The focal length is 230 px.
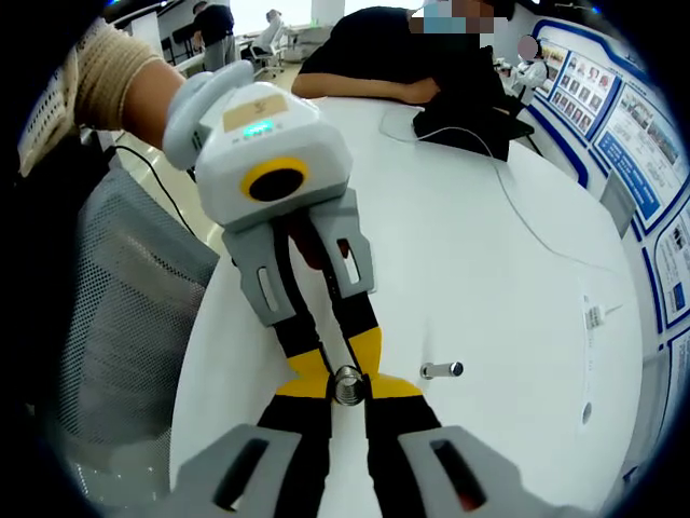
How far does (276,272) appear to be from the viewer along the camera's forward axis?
125 millimetres

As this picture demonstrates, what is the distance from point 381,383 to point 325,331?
123mm

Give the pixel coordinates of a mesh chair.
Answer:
[120, 292]

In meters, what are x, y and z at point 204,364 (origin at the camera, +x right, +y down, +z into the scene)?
(-0.146, 0.098, 0.180)

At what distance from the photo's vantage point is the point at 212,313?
20.6cm

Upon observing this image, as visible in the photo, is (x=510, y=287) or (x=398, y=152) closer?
(x=510, y=287)

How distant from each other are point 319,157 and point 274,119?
0.023 metres

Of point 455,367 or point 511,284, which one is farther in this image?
point 511,284

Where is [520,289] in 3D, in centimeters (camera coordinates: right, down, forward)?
(23.0, 3.1, 24.2)

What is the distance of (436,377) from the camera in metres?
0.174

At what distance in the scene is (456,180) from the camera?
1.065 feet

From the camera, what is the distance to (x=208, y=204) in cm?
8.0

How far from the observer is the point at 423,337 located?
21.1 cm

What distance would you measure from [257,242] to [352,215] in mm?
58

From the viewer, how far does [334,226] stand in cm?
13.0

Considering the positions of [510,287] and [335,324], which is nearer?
[335,324]

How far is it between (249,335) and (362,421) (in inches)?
5.29

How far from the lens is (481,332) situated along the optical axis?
21.5cm
